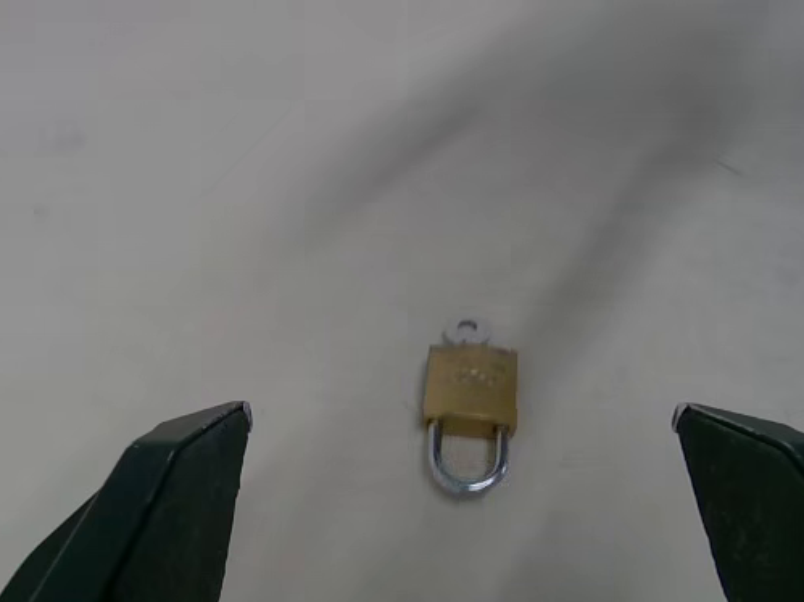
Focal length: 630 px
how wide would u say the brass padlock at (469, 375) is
It's about 2.3 cm across.
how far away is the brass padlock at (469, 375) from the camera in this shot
15.9 cm.
